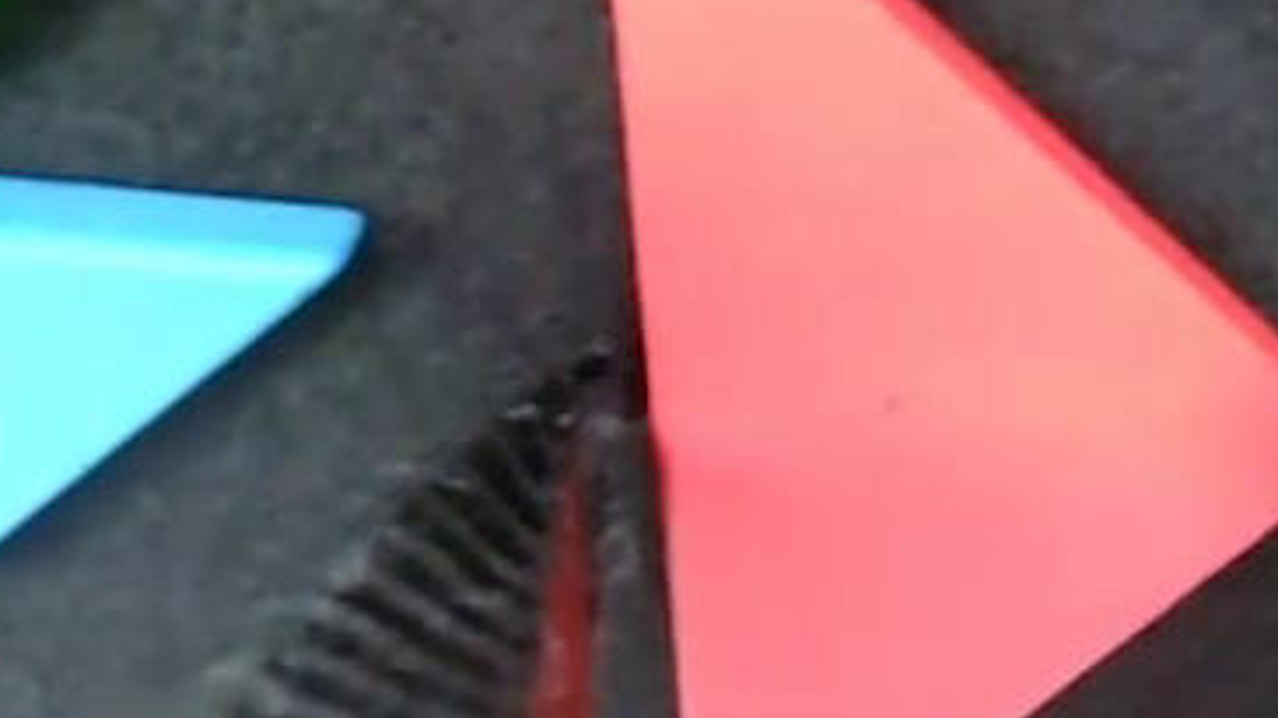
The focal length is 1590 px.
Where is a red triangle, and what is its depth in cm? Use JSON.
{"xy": [968, 418], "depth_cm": 11.2}
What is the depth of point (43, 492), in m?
0.110
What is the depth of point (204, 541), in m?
0.123
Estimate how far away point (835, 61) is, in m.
0.100
